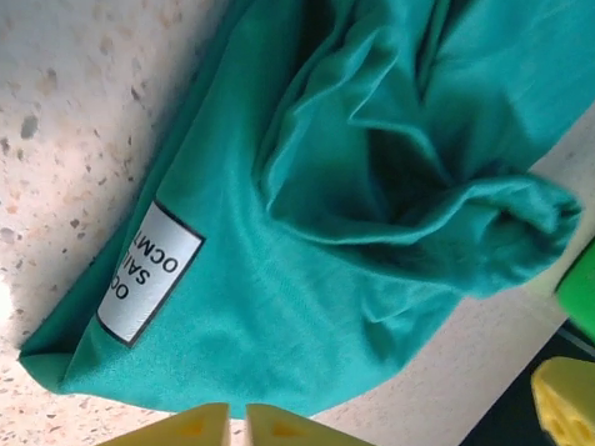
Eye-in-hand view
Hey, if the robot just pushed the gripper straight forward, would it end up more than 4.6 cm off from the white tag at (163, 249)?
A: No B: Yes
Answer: A
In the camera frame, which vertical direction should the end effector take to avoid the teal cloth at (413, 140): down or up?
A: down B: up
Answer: A
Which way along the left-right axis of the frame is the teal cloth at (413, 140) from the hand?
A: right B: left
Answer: A
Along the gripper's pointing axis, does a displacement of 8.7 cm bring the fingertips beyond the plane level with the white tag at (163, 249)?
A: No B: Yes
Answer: B
